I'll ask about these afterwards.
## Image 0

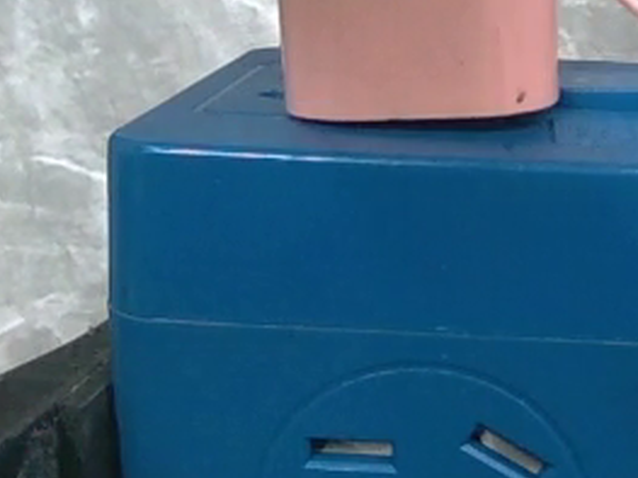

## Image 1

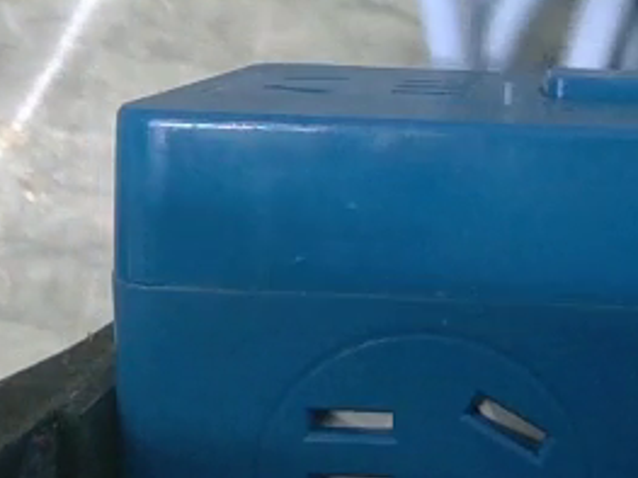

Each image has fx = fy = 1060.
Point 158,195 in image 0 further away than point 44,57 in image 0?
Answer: No.
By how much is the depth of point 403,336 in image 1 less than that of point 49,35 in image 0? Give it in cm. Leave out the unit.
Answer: 23.8
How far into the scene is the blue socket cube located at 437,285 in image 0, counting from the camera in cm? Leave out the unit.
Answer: 9.1
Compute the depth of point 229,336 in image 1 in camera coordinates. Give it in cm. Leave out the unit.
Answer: 9.6
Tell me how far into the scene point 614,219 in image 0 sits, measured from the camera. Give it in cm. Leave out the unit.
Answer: 8.7
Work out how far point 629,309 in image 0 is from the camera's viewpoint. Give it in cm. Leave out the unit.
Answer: 8.9
